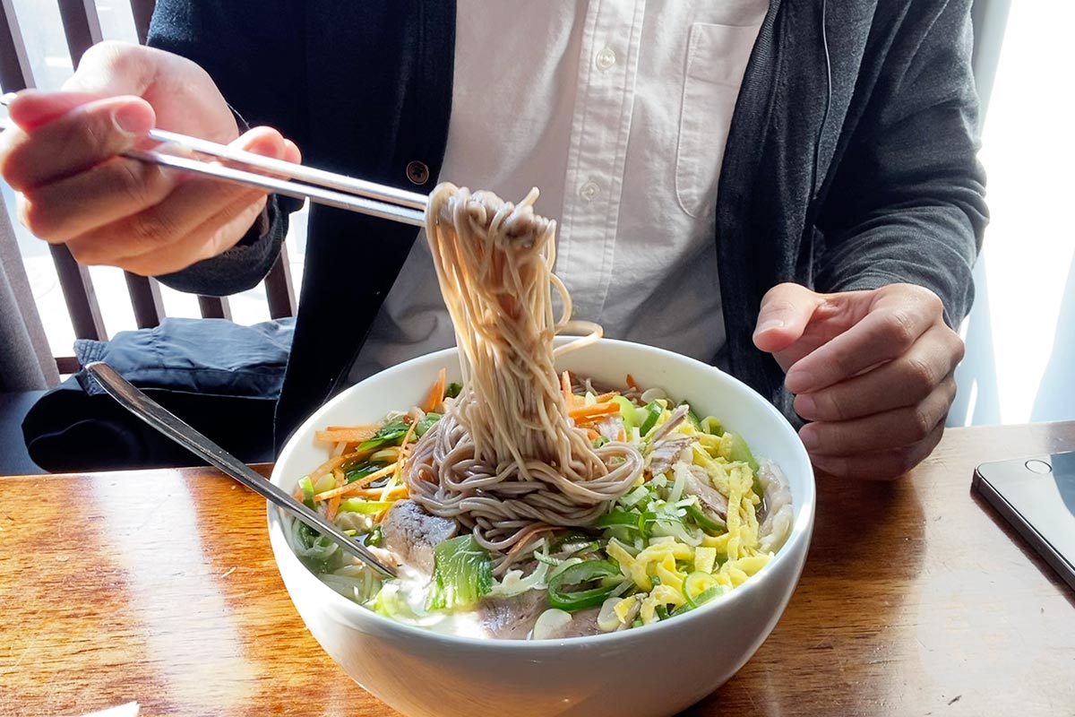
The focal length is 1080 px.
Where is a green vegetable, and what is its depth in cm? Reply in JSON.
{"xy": [582, 580], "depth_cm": 39.4}
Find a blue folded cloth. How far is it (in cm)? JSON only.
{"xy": [177, 381], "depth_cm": 76.3}
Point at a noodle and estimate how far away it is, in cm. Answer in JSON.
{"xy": [509, 384], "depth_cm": 42.9}
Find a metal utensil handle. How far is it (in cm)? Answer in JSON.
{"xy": [224, 460], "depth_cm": 40.5}
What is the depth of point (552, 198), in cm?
60.8
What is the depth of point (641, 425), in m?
0.480
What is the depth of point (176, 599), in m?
0.448
